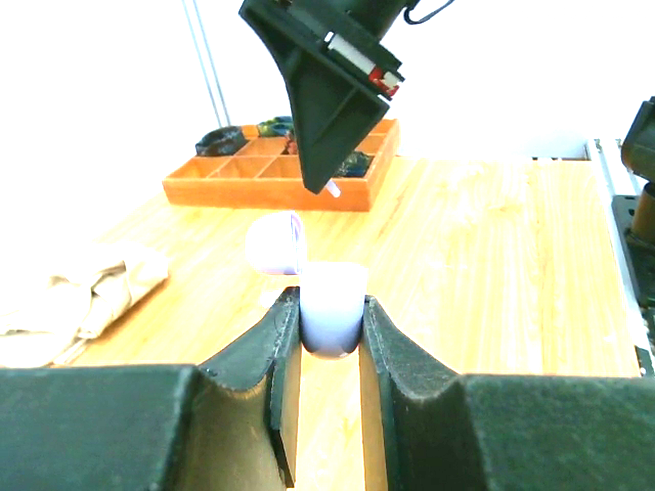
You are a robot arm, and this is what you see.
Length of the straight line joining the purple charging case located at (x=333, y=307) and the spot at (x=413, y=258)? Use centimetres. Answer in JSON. {"estimate_cm": 36.3}
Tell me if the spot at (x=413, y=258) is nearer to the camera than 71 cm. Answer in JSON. {"estimate": true}
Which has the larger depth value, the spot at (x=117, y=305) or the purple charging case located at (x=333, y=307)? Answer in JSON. {"estimate": "spot at (x=117, y=305)"}
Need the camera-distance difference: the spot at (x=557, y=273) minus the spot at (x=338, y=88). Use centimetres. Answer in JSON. {"estimate_cm": 16.6}
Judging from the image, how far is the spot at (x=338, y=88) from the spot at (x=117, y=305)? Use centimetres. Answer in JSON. {"estimate_cm": 32.8}
